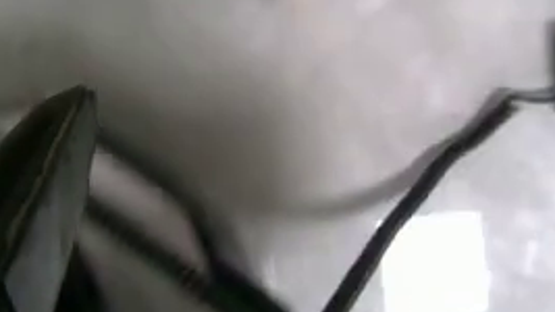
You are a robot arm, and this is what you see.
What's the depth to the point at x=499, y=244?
30.2 inches
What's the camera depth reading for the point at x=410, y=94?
29.8 inches
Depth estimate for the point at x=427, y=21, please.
29.4 inches
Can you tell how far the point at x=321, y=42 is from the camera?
29.7 inches
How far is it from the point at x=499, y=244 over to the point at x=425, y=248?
3.4 inches
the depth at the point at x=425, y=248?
30.4 inches
